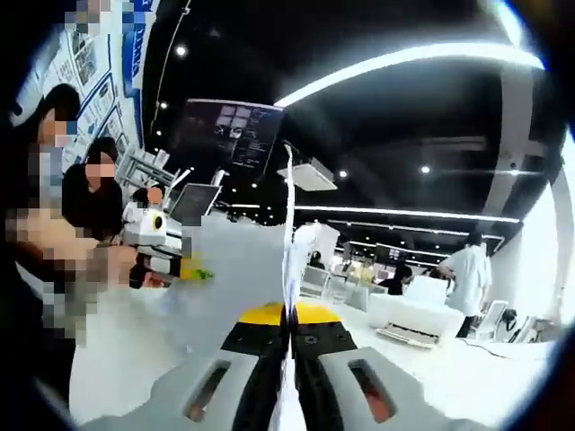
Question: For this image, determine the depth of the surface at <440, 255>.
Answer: About 467.7 cm

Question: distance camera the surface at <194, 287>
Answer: About 25.3 cm

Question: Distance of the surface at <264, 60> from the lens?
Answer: About 170.9 cm

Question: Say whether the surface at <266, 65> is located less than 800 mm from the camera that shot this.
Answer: No

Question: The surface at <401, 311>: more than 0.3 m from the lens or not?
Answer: Yes

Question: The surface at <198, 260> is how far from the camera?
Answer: About 25.8 cm

